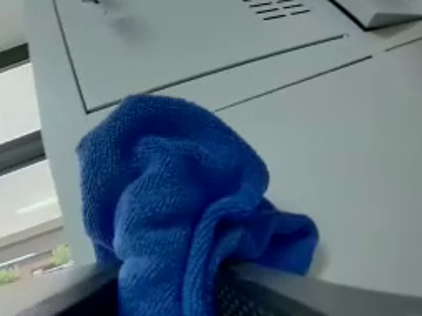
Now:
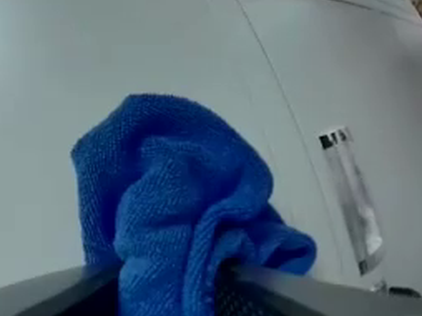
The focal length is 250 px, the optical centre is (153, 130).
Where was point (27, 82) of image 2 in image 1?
[349, 192]
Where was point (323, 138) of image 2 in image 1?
out of view
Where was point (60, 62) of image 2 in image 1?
[358, 167]
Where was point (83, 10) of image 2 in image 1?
[341, 112]
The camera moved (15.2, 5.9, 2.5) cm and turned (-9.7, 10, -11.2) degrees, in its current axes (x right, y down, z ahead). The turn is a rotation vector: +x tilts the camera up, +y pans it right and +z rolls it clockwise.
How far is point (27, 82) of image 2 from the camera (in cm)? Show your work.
Same point in image 1: (349, 192)
Lens distortion: too large to triangulate
Depth ≈ 12.3 cm
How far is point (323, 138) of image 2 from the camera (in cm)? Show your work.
Same point in image 1: out of view, so can't triangulate
Depth ≈ 15.9 cm
